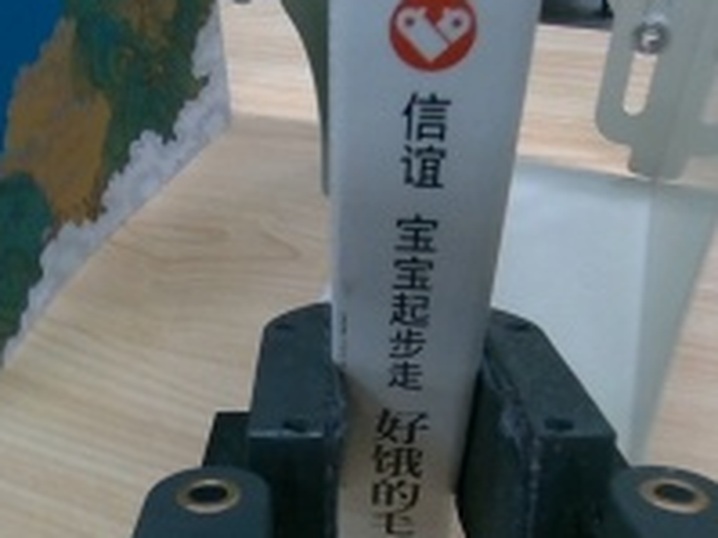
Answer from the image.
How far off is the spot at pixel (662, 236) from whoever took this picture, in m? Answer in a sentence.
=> The spot at pixel (662, 236) is at a depth of 0.223 meters.
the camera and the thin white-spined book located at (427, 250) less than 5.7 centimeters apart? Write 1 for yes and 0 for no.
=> 0
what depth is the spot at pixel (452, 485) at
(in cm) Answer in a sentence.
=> The spot at pixel (452, 485) sits 9.1 centimeters from the camera.
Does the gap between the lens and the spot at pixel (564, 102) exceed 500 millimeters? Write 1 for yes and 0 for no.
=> 0
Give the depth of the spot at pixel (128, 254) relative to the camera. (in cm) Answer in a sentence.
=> The camera is separated from the spot at pixel (128, 254) by 24.0 centimeters.
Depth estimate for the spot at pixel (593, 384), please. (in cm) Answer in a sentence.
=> From the viewpoint of this photo, the spot at pixel (593, 384) is 19.2 centimeters away.
